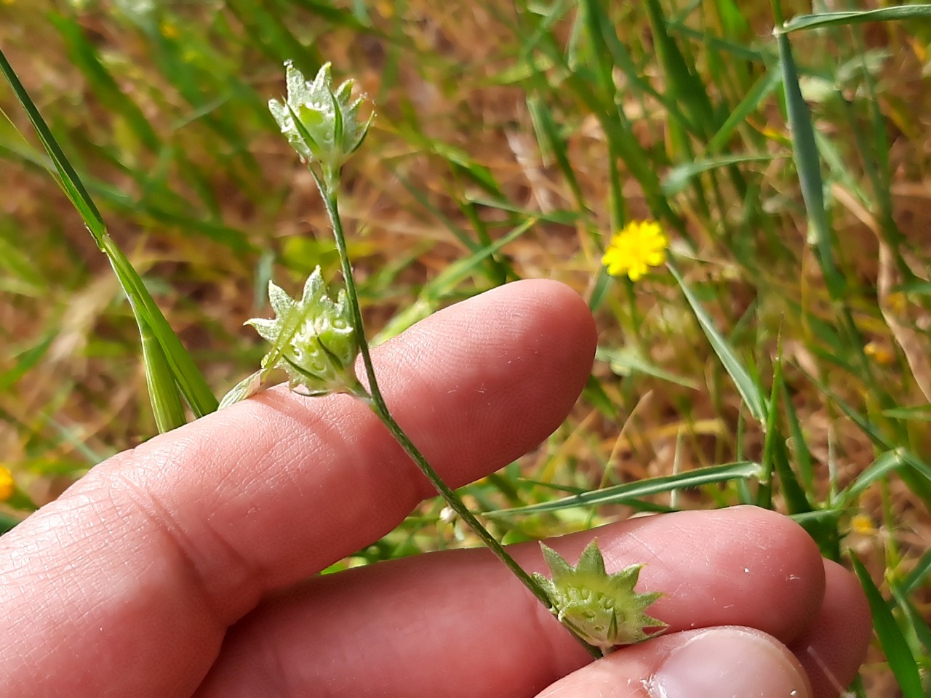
Which has the bigger maximum extent, the star-shaped seed pod at <598, 599> or the onobrychis aequidentata plant at <342, 336>?
Options: the onobrychis aequidentata plant | the star-shaped seed pod
the onobrychis aequidentata plant
Can you estimate how far the star-shaped seed pod at <598, 599> is from the spiny seed pod on finger at <311, 339>?
Options: 4 cm | 7 cm
4 cm
Looking at this picture, how long is the thin green stem at <389, 421>?
Options: 4 cm | 5 cm
5 cm
